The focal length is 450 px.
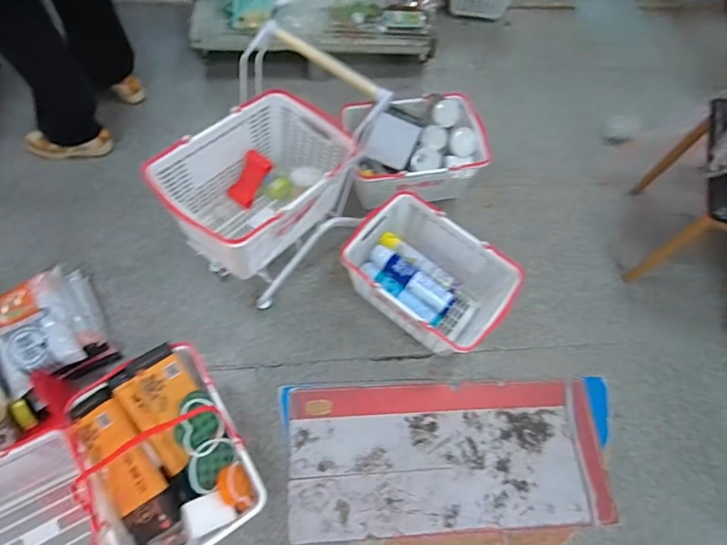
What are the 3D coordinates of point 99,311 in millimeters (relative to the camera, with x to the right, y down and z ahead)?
(-780, 115, 1320)

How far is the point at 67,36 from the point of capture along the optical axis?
4.530 ft

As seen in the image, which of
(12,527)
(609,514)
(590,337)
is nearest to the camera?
(12,527)

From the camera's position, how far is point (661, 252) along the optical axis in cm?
140.1

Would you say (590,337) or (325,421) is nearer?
(325,421)

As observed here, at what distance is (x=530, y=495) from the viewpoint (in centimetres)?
121.7

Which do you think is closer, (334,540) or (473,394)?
(334,540)

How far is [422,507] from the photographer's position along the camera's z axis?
1.175 m

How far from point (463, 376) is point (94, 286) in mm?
1152

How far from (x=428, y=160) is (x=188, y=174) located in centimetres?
69.0

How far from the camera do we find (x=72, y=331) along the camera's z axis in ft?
3.916

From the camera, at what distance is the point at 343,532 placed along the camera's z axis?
1.146 m

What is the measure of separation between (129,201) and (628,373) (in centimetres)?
169.7

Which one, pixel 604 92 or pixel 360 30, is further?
pixel 604 92

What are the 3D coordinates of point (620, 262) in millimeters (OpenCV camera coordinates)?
(864, -33, 1524)

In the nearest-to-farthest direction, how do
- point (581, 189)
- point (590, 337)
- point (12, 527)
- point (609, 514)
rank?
point (12, 527) → point (609, 514) → point (590, 337) → point (581, 189)

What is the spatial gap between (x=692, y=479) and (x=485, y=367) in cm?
61.8

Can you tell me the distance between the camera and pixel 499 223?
5.178 ft

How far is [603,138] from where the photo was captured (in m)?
1.677

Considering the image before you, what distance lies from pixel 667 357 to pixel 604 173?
650 mm

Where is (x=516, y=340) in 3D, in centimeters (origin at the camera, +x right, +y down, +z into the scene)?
(46.8, 20.9, 138.2)

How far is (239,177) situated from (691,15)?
201.0cm

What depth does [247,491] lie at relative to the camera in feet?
3.235
